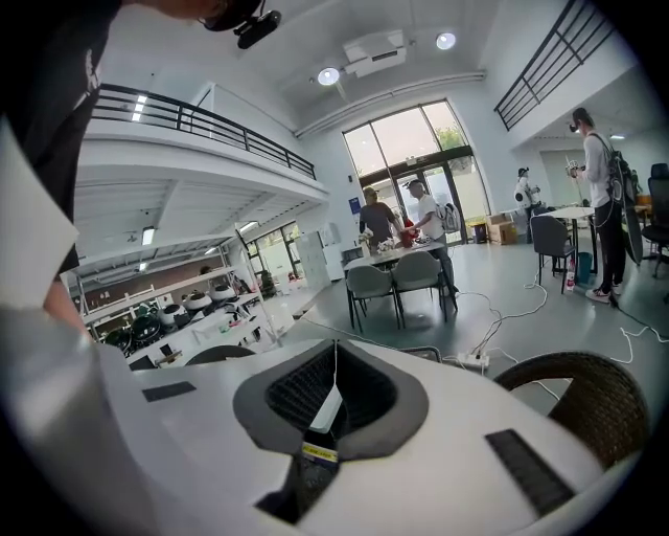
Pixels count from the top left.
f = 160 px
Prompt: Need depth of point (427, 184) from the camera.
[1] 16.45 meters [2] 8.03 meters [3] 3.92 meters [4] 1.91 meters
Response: 3

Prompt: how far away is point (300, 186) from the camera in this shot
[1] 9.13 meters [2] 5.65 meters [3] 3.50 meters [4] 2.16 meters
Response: 3

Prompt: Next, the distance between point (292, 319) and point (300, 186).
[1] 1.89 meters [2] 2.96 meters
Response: 2

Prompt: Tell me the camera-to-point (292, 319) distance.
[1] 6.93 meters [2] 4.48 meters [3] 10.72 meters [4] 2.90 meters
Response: 4

